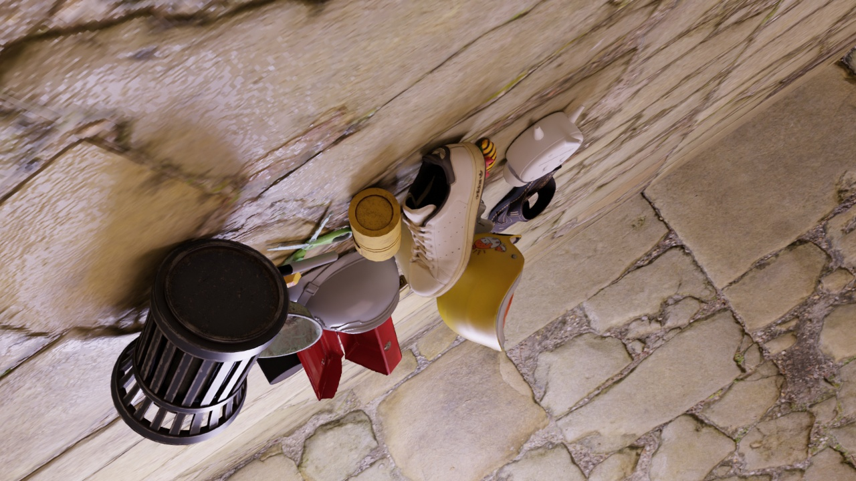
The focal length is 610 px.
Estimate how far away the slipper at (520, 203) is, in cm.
132.5
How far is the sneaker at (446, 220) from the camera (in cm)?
86.2
